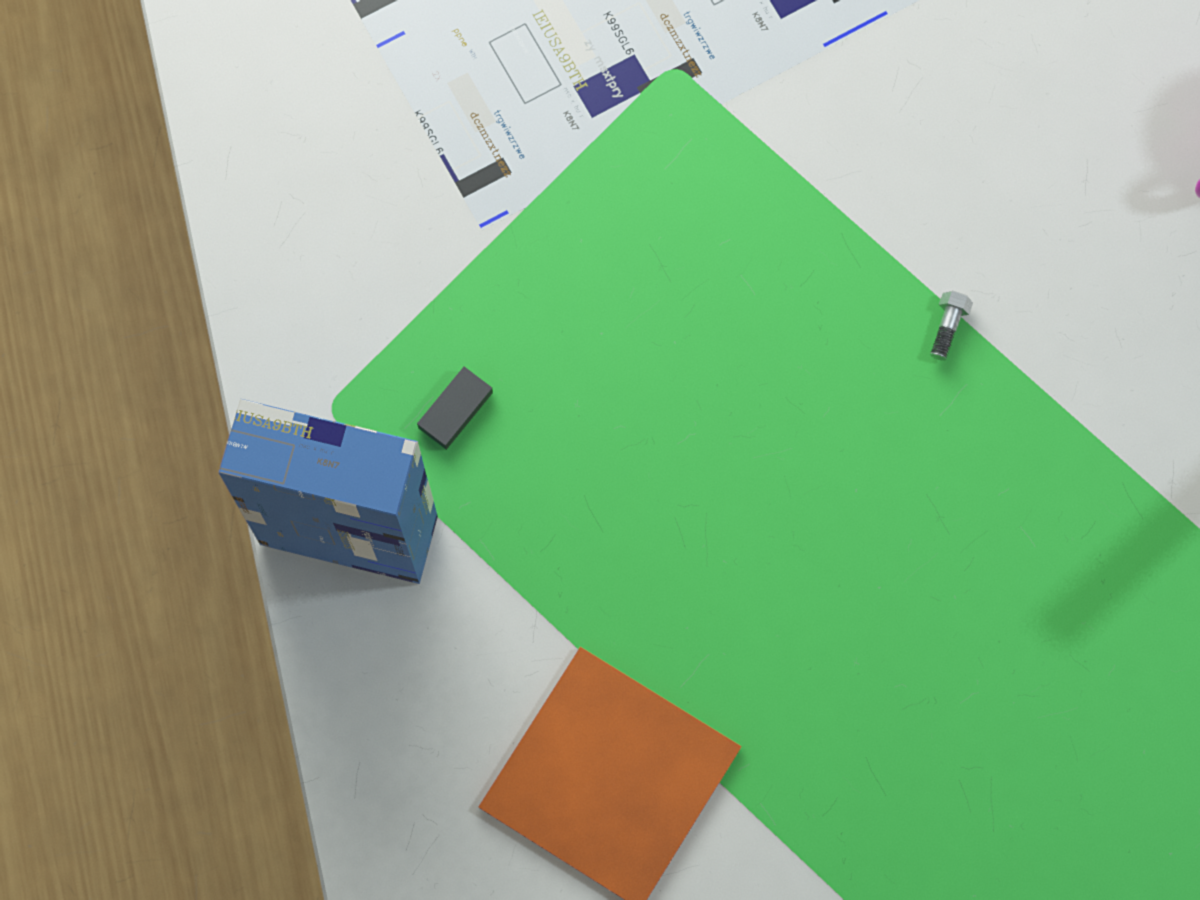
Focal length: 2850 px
Q1. Find the depth of the block seen at [455, 407]. (Unit: feet) Leave out the unit.
A1. 5.2

Q2. How far do you reckon the block seen at [455, 407] is from the spot at pixel [357, 189] in feet? Leave out the unit.
A2. 0.5

Q3. Estimate the camera's range to the box seen at [330, 490]. (Unit: feet) Leave out the unit.
A3. 4.6

Q4. how far away is the spot at pixel [906, 277] from the camera in this shot
(Unit: feet) Leave out the unit.
A4. 5.3

Q5. Estimate the distance that separates the bolt seen at [949, 321] and the box seen at [330, 490]. (Unit: feet) Leave out the unit.
A5. 1.3

Q6. distance from camera to the spot at pixel [531, 516] in feet? Leave out the unit.
A6. 5.2

